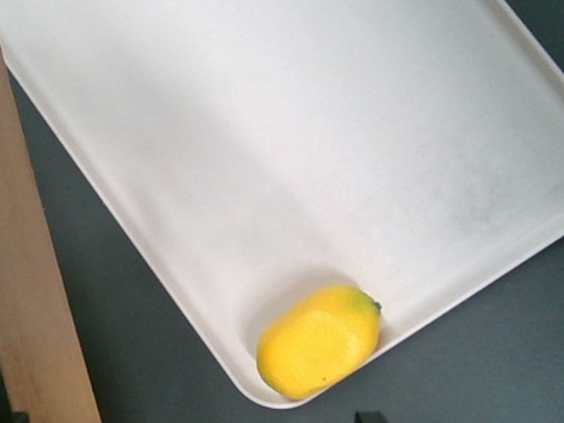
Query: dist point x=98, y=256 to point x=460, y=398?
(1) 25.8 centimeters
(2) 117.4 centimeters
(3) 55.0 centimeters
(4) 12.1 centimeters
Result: (1) 25.8 centimeters
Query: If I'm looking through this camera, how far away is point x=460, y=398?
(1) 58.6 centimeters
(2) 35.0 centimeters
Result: (2) 35.0 centimeters
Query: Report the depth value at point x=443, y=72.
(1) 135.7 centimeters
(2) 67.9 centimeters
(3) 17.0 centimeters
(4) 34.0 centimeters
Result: (4) 34.0 centimeters
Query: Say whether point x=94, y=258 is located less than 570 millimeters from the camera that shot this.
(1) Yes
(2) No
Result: (1) Yes
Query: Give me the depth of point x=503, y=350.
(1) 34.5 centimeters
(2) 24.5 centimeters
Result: (1) 34.5 centimeters
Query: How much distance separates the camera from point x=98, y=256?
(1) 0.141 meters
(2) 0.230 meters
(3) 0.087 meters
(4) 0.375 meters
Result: (4) 0.375 meters
